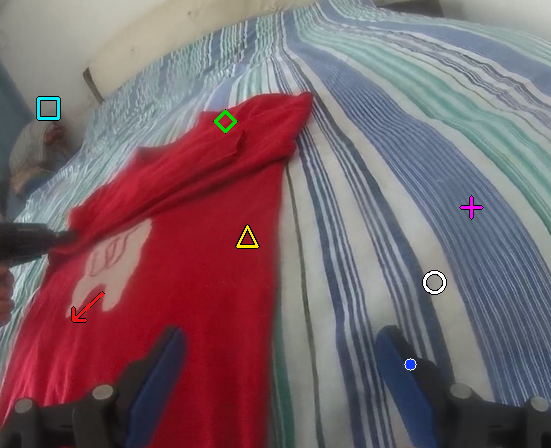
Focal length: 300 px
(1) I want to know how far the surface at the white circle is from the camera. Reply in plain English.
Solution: 12.2 centimetres or so.
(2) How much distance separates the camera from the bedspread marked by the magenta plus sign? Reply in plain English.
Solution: I'd say 14.0 centimetres.
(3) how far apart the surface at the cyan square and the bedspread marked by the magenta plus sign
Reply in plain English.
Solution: I'd say 273.9 centimetres.
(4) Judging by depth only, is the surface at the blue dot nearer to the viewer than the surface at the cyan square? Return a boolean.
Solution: true
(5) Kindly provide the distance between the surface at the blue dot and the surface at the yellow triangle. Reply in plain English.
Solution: Around 13.7 centimetres, point to point.
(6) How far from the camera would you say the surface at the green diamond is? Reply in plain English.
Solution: Somewhere near 37.7 centimetres.
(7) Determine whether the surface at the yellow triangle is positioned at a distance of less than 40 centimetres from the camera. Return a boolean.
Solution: true
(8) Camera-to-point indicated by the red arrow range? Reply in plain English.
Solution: Maybe 22.7 centimetres.
